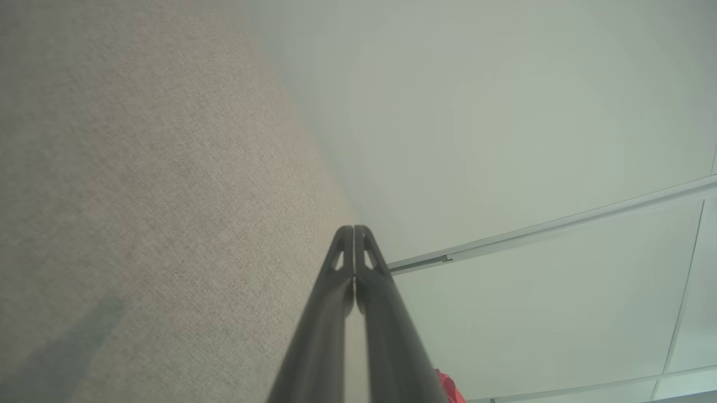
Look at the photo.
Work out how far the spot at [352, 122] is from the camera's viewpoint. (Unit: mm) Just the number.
686
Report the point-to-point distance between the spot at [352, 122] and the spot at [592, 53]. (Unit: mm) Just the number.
555
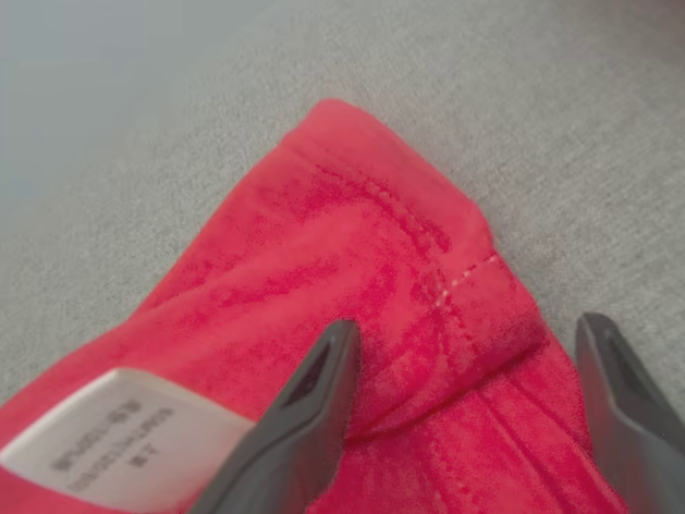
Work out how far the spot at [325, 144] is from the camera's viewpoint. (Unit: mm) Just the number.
134
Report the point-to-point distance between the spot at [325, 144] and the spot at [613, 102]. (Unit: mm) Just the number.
70
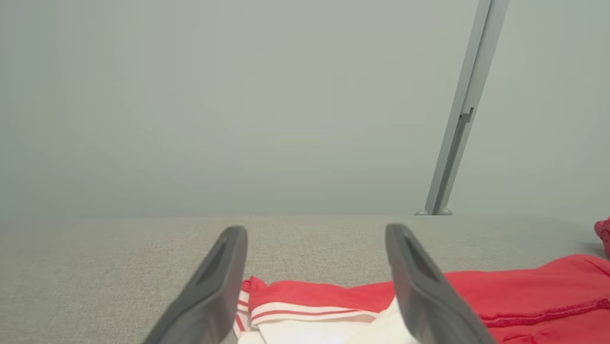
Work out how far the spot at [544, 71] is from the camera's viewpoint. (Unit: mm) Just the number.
799
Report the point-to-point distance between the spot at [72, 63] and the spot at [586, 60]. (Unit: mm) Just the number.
1065
